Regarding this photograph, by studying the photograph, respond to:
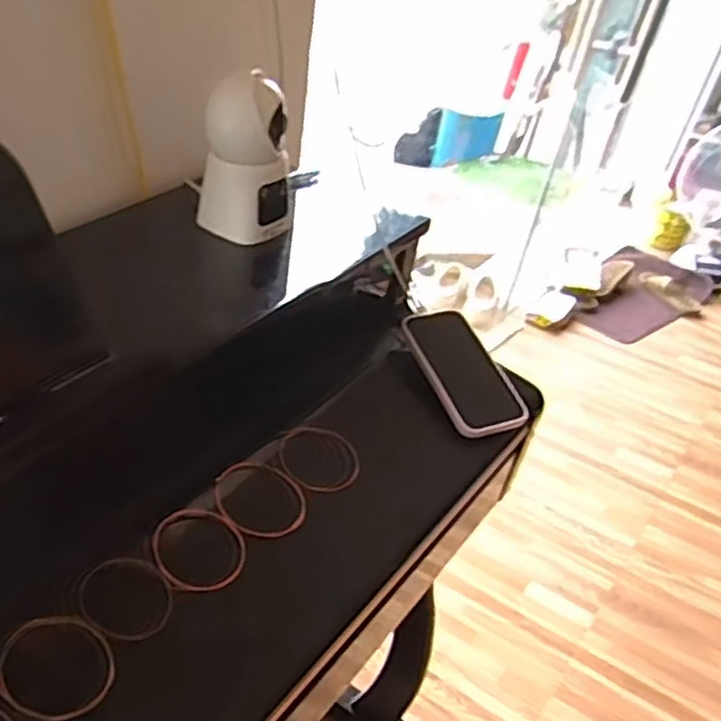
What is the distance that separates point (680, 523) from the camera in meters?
1.73

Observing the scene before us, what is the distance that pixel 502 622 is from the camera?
1429 millimetres

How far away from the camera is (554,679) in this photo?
134.3 cm

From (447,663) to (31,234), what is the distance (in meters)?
1.06

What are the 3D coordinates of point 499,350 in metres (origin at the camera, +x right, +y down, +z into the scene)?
(0.407, -0.004, 2.334)

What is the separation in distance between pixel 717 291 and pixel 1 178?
238.4cm

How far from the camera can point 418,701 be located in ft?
4.14

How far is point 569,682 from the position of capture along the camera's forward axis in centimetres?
134.2

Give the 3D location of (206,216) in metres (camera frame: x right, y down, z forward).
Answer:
(-0.148, -0.126, 0.685)

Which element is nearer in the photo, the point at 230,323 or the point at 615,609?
the point at 230,323

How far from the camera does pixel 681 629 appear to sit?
1482 mm

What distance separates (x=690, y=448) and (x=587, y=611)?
2.082 feet

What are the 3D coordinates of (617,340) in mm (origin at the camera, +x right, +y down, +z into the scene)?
(749, -28, 2334)

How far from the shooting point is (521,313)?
93.08 inches

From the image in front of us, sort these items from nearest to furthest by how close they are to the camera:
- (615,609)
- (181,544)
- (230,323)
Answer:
(181,544)
(230,323)
(615,609)

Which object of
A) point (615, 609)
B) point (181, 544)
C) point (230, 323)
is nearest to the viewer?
point (181, 544)

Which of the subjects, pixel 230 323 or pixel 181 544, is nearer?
pixel 181 544

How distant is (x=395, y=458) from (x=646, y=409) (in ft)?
5.01

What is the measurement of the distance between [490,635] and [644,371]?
105.7cm

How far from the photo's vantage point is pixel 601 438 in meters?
1.93

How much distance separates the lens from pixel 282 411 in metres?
0.73

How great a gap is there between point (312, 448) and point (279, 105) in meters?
0.29
